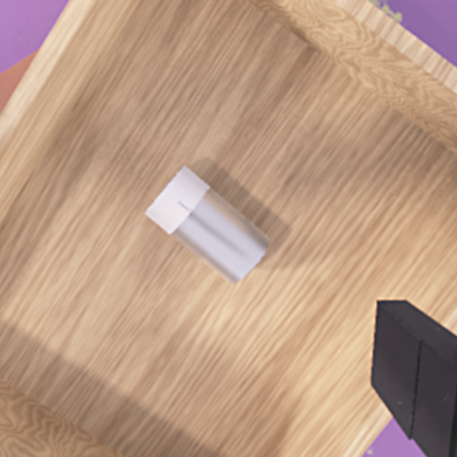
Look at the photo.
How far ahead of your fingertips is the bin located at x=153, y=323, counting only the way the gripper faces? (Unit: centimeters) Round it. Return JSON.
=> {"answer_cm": 17}
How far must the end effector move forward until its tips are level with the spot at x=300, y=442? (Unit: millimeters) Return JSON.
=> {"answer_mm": 129}
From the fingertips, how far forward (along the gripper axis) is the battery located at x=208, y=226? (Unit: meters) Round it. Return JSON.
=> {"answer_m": 0.14}
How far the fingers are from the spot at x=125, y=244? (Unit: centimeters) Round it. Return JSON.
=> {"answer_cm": 17}
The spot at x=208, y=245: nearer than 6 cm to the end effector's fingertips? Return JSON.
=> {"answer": false}
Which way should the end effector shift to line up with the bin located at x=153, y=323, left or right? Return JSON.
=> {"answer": "left"}
